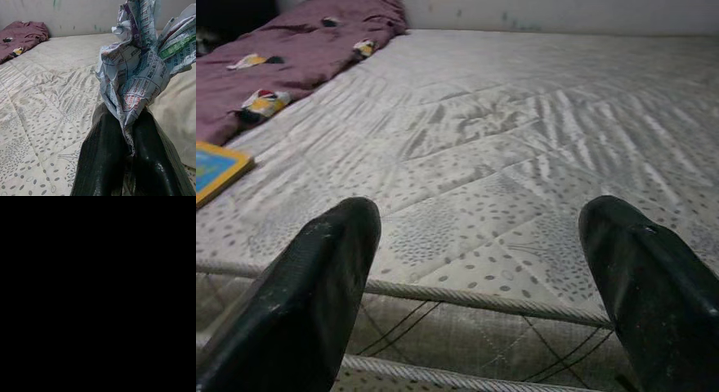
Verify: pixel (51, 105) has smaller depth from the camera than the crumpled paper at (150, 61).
no
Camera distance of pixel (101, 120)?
I'd estimate 64 millimetres.
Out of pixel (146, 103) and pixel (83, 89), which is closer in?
The closer one is pixel (146, 103).
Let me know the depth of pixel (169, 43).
76 millimetres, roughly.
